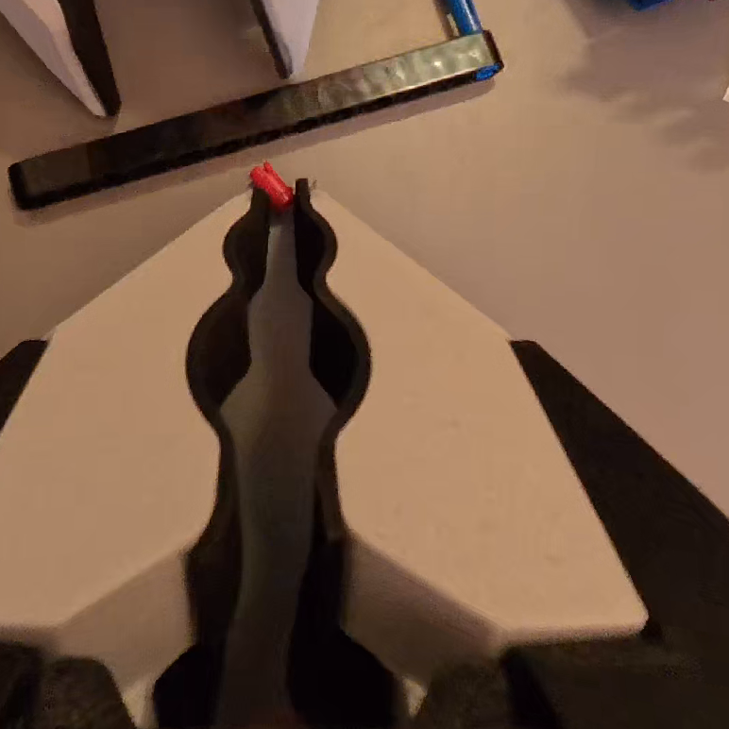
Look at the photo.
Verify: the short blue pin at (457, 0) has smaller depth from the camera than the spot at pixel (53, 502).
no
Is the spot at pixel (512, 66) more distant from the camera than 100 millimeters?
yes
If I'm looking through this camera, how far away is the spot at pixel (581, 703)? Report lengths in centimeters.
6.5 centimeters
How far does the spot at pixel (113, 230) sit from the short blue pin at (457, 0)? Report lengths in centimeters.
8.7 centimeters
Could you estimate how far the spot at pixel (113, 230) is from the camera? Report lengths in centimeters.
14.7 centimeters
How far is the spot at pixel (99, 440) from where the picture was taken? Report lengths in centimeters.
7.9 centimeters
